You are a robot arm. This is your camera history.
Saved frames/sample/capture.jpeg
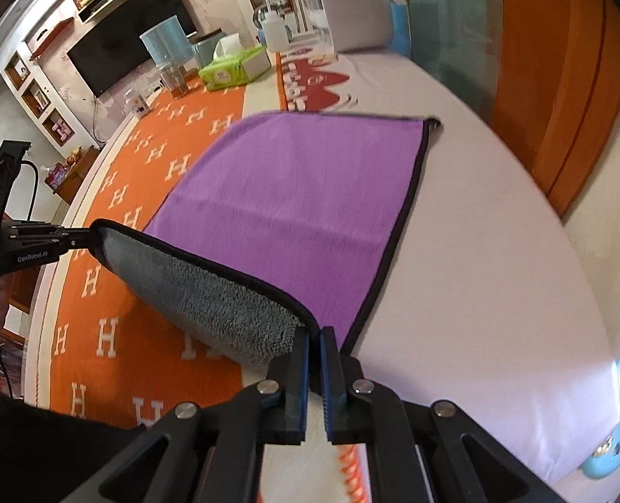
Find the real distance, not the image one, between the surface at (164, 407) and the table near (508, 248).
330 mm
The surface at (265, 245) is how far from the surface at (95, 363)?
256 mm
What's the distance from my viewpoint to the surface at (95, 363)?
219 mm
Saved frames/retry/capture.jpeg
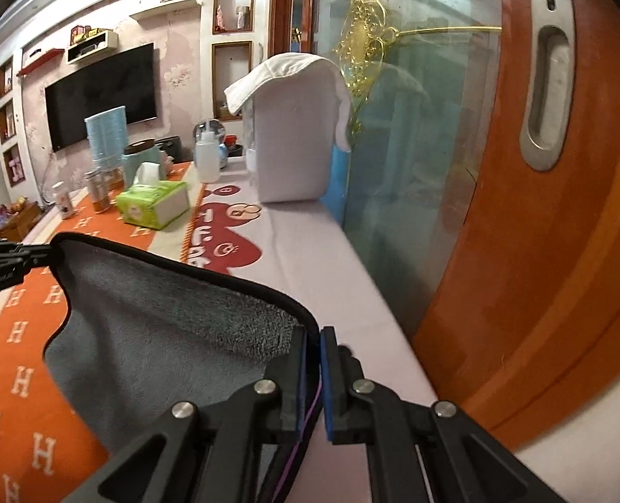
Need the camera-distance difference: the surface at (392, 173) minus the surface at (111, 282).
214 mm
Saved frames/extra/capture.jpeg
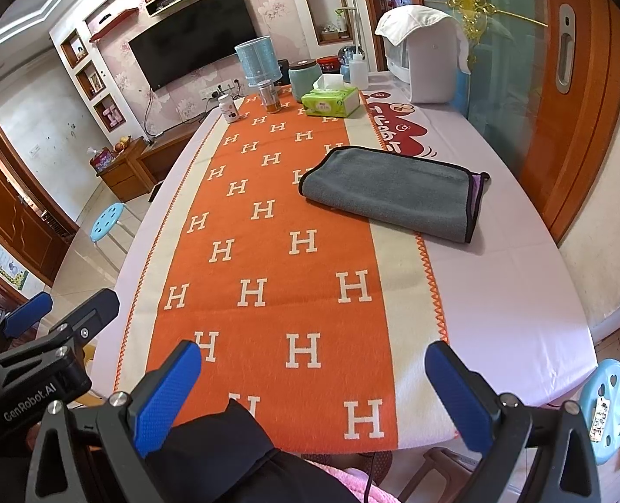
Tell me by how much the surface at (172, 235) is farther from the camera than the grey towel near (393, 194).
97 mm
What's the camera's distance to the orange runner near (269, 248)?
431 mm
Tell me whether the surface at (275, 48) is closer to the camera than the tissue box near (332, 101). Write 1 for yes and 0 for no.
0
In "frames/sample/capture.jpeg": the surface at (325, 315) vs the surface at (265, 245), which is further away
The surface at (265, 245)
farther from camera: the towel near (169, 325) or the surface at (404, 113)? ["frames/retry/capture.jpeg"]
The surface at (404, 113)
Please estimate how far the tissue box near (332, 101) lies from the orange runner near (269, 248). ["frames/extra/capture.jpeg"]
457 mm
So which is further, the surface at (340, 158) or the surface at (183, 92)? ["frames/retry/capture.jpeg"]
The surface at (183, 92)
